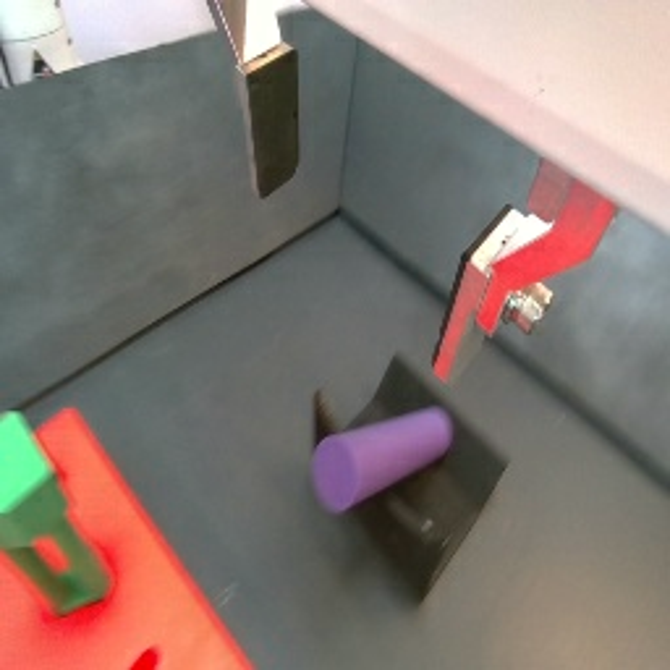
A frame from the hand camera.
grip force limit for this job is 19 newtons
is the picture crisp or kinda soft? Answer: a bit soft and blurry
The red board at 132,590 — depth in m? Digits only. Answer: 0.252
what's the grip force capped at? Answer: 19 newtons
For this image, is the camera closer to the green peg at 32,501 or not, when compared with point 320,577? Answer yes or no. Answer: Yes.
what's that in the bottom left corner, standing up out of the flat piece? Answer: a green peg-like piece
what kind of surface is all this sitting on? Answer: a plain dark grey floor with grey walls
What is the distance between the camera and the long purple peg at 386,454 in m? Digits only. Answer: 0.256
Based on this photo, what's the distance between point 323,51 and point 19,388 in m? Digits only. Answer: 0.471
